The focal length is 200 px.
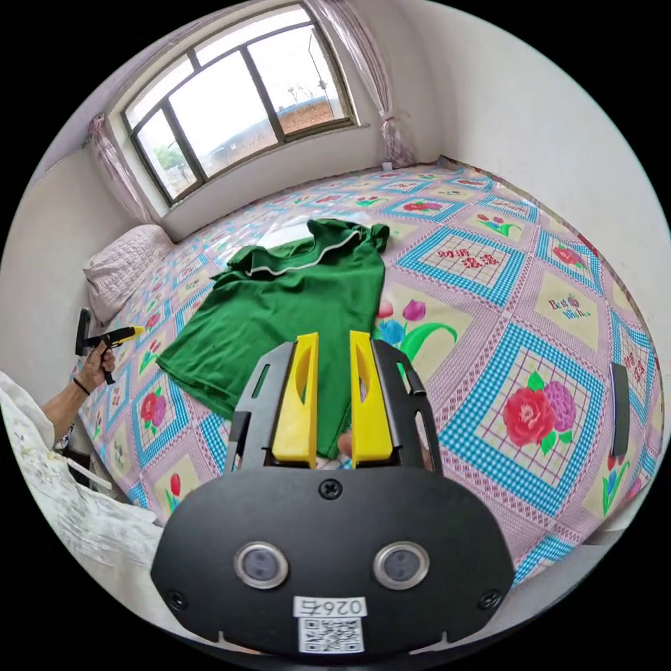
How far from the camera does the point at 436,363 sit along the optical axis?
313mm

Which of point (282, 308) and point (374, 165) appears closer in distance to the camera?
point (282, 308)

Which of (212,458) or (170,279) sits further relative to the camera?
(170,279)

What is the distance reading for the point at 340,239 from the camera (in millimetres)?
562

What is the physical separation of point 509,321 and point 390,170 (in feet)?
5.75

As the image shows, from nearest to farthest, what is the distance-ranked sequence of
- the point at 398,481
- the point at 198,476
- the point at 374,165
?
1. the point at 398,481
2. the point at 198,476
3. the point at 374,165

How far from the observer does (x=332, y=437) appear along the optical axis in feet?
0.95

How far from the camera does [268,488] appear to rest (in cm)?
4.4

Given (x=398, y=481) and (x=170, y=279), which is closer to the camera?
(x=398, y=481)

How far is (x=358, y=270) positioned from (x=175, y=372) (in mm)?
614

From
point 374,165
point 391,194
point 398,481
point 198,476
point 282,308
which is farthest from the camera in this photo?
point 374,165

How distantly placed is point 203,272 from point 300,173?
1.45m

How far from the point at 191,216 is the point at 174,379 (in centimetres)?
242.2

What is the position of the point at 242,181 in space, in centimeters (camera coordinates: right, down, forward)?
(-98.0, -162.8, 150.2)

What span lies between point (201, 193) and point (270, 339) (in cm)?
236.3

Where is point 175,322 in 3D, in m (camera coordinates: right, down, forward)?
(-0.686, -0.072, 0.670)

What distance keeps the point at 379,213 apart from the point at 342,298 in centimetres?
53.7

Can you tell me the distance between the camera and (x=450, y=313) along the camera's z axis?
1.179 feet

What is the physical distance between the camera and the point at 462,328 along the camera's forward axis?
335 mm

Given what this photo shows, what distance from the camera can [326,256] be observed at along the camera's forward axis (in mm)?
586

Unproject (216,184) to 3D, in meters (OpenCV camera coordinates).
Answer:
(-1.289, -1.646, 1.473)

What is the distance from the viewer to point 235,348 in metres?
0.46

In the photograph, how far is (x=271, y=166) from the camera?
1.42 m
